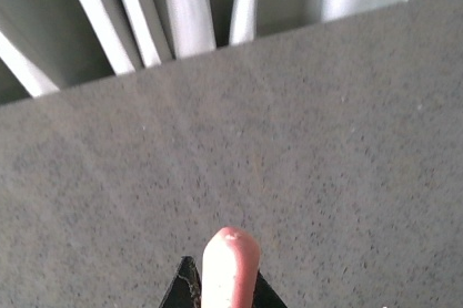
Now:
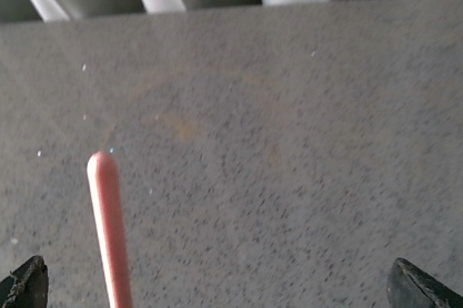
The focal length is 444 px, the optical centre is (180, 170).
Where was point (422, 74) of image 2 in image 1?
[22, 173]
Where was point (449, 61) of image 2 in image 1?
[42, 157]
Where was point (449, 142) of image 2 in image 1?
[30, 232]
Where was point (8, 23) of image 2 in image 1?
out of view
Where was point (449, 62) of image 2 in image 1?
[41, 158]
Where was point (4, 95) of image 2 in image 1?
out of view
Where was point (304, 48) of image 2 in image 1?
out of view
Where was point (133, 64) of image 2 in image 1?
out of view
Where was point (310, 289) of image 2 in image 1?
out of view
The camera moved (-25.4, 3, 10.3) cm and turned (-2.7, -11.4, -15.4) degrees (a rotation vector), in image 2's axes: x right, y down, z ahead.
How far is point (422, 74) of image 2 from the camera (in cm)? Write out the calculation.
Match in image 1: (22, 173)
Lens distortion: small
With the camera's turn undone = (22, 173) rotated by (2.7, 11.4, 15.4) degrees = (122, 124)
Disparity in x = 122 - 422 = -300 px
Pixels from centre = 122 - 180 = -58 px
Depth = (focal length · move right - pixels from centre · move ahead) / disparity = (444 · (-25.4) - (-58) · 10.3) / (-300) = (-11277.6 - (-597.4)) / (-300) = -10680.2 / (-300) = 35.6 cm
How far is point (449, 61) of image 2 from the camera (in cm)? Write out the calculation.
Match in image 1: (42, 157)
Lens distortion: small
With the camera's turn undone = (42, 157) rotated by (2.7, 11.4, 15.4) degrees = (144, 114)
Disparity in x = 144 - 449 = -305 px
Pixels from centre = 144 - 180 = -36 px
Depth = (focal length · move right - pixels from centre · move ahead) / disparity = (444 · (-25.4) - (-36) · 10.3) / (-305) = (-11277.6 - (-370.8)) / (-305) = -10906.8 / (-305) = 35.8 cm
